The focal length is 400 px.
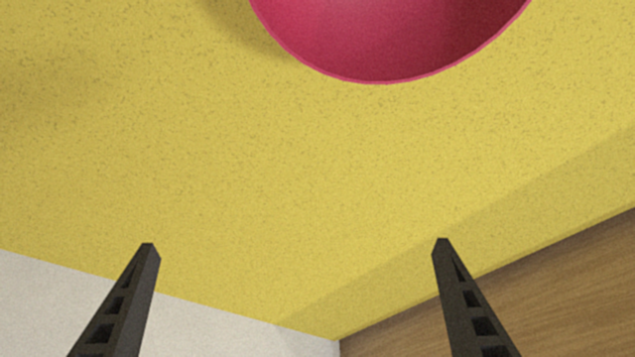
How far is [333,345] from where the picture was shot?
822mm

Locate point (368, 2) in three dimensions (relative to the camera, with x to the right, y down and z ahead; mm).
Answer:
(37, -128, 292)

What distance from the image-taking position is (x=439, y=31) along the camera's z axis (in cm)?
28.5

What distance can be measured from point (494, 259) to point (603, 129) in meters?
0.256

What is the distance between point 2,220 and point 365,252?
0.463 meters

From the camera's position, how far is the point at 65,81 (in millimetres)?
345

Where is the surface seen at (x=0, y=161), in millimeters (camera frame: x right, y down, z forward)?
(-327, -18, 413)

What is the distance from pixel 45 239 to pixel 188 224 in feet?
0.632

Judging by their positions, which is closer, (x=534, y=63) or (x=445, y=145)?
(x=534, y=63)

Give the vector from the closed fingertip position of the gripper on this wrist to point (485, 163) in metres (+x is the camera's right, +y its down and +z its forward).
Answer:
(0.191, -0.038, 0.318)

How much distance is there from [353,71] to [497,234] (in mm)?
374

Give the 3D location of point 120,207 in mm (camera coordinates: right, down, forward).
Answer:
(-235, 35, 477)

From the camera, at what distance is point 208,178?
0.444 metres

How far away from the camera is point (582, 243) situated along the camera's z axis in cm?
56.1

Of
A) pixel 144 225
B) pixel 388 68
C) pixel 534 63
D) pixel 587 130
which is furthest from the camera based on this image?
pixel 144 225

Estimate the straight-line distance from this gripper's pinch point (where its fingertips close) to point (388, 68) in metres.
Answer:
0.204

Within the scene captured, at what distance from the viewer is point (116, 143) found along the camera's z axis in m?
0.400

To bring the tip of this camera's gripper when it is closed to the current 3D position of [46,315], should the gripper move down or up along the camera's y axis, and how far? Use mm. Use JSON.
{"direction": "down", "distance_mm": 160}

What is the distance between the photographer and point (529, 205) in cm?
49.9

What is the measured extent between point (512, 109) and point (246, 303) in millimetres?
513

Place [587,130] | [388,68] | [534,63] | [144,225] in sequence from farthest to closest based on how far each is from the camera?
[144,225] → [587,130] → [534,63] → [388,68]

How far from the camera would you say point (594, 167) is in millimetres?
449

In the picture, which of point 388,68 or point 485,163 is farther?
point 485,163

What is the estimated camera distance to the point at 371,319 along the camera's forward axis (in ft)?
2.462

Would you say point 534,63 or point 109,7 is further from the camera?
point 534,63

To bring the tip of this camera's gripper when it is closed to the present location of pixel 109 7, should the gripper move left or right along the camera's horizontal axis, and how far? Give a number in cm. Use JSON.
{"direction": "left", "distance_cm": 14.9}

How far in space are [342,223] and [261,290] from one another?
217 millimetres
